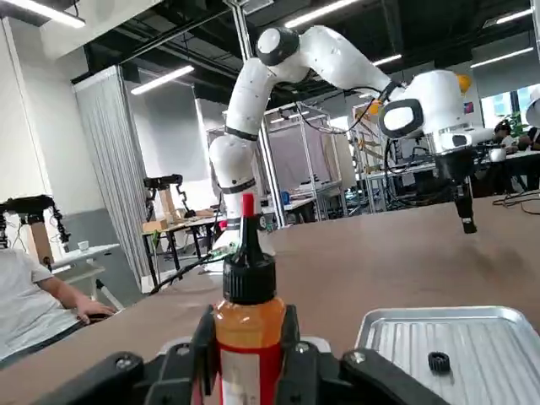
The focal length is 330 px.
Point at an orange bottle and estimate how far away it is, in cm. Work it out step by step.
Pixel: (250, 314)
Edge pixels: (224, 299), (280, 299)
Size in the image = 280 - 224 = 56 px
Physical size: about 2.3 cm
Distance = focal length * physical size / size in the image = 330 * 2.3 / 56 = 13.6 cm
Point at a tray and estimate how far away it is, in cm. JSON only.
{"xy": [490, 342], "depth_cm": 38.1}
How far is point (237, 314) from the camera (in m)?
0.125
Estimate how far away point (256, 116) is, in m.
0.954
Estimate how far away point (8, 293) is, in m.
1.372
